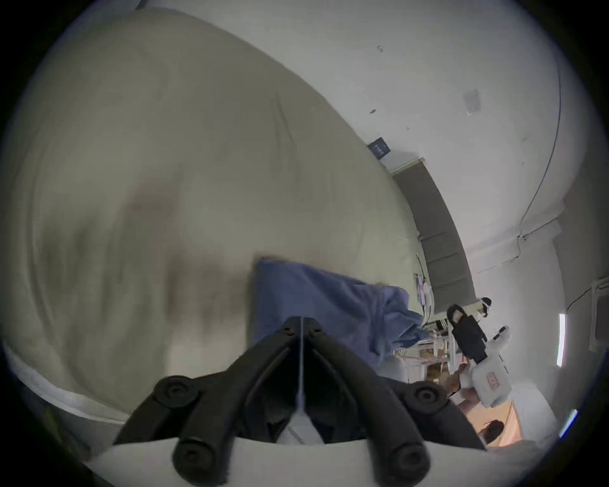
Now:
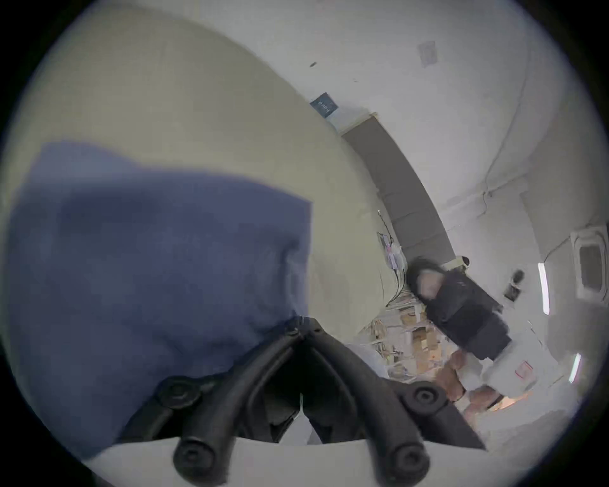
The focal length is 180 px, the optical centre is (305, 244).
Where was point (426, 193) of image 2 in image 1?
[459, 240]
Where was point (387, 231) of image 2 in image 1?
[421, 272]
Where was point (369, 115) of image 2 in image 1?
[418, 160]
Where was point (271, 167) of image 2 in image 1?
[360, 231]
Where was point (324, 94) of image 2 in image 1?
[380, 139]
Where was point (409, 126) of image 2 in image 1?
[451, 170]
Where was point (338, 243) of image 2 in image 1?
[389, 282]
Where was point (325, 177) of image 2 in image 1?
[384, 231]
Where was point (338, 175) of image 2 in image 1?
[391, 225]
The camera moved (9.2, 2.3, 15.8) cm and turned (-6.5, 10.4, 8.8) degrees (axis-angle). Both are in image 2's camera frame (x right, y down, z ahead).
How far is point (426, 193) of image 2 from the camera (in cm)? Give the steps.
Same point in image 1: (459, 240)
Lens distortion: too large to triangulate
Depth by eye ≈ 85.4 cm
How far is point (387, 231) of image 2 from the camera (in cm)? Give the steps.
Same point in image 1: (421, 272)
Lens distortion: too large to triangulate
Depth by eye ≈ 83.0 cm
